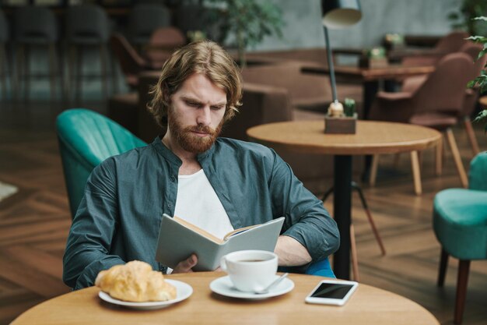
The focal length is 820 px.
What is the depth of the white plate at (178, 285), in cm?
142.0
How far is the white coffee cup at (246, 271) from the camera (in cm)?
144.4
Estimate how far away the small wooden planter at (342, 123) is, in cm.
340.6
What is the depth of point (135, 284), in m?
1.42
